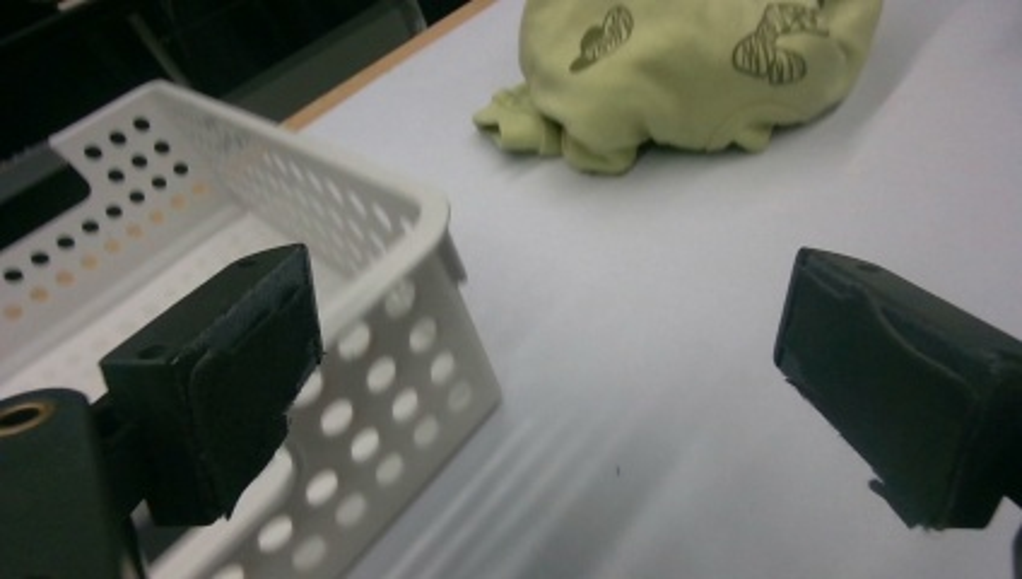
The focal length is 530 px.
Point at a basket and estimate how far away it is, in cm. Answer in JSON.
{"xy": [215, 186], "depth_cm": 32.8}
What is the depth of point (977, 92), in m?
0.217
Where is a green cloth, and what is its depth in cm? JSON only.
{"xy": [683, 73], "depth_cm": 20.9}
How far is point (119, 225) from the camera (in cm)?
31.0
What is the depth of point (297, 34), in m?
1.726
